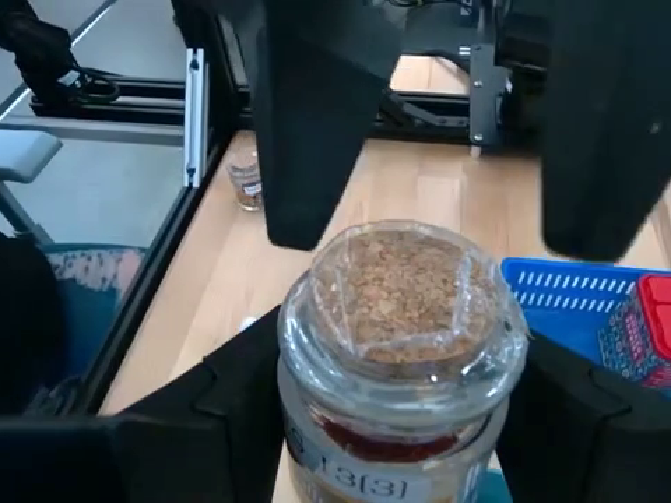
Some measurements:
With the cork stopper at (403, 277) as the reference, is the blue tray at (566, 292) to its left or right in the image? -> Right
Horizontal direction for moving the blue tray at (566, 292) to the spice jar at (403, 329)? (left/right) -> Left
At a 1.4 cm opening, is the cork stopper narrow enough for the gripper fingers? (Y/N) -> N
is the spice jar farther from the camera than the blue tray at (566, 292) or closer? one word please -> Closer
